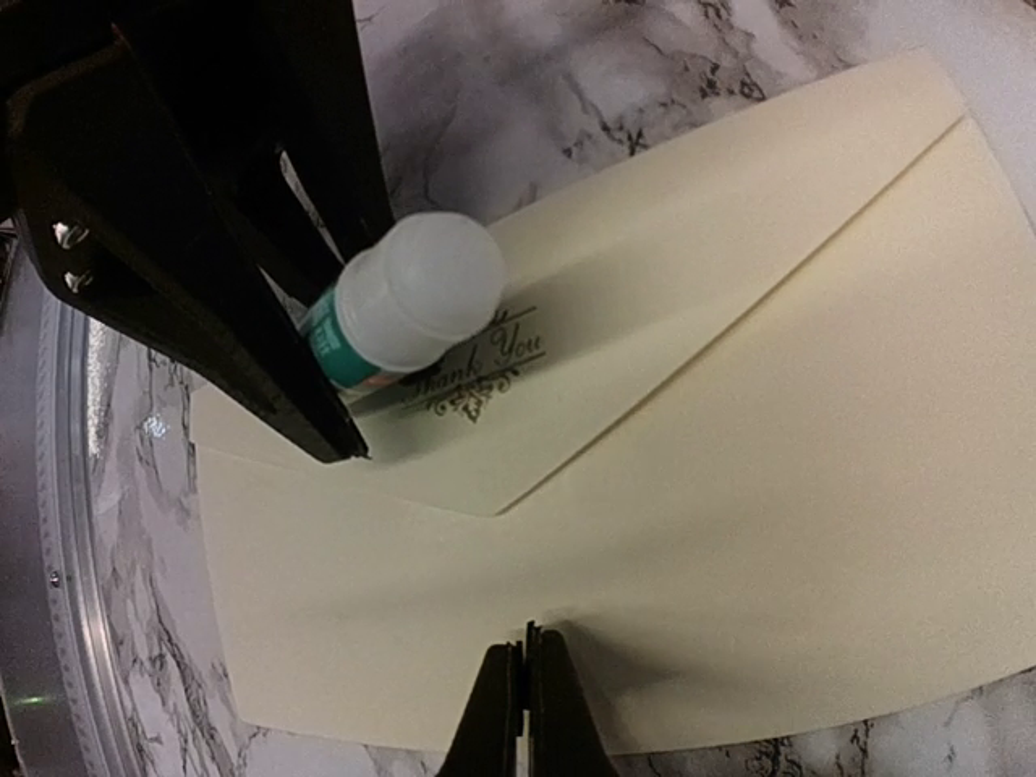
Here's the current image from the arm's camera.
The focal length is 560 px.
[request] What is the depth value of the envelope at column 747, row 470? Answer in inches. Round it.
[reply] The depth is 3 inches.
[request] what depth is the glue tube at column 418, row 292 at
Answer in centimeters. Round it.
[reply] Its depth is about 7 centimeters.
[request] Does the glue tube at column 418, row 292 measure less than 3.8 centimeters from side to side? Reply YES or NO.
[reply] YES
